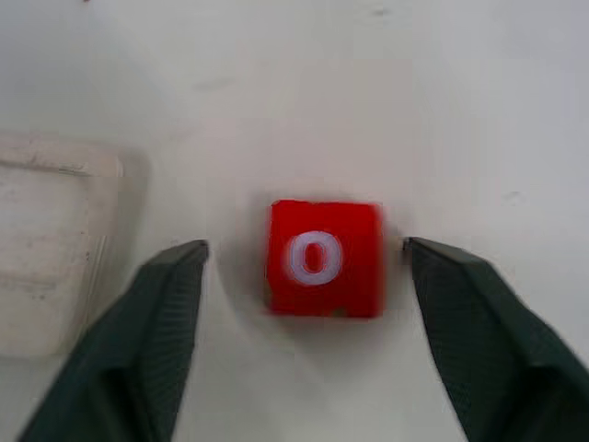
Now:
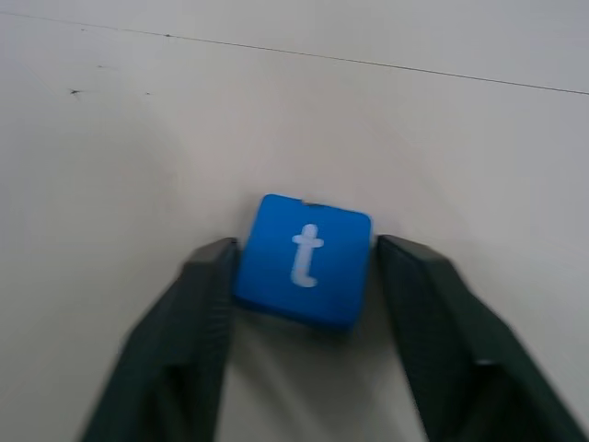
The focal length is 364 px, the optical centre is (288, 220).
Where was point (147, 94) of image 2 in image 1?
out of view
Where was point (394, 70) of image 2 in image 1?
out of view
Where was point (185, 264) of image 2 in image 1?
on the gripper
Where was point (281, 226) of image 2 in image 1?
moved
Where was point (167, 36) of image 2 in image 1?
out of view
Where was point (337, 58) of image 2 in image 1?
out of view
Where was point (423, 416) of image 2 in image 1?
on the gripper
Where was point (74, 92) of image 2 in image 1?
out of view
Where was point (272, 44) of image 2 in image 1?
out of view
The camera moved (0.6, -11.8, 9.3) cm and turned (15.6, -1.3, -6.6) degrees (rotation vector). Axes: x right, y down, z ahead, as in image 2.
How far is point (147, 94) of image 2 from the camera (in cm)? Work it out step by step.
Same point in image 1: out of view, so can't triangulate
Estimated depth: about 14.3 cm
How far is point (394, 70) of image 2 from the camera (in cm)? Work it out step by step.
Same point in image 1: out of view, so can't triangulate
Estimated depth: about 14.7 cm
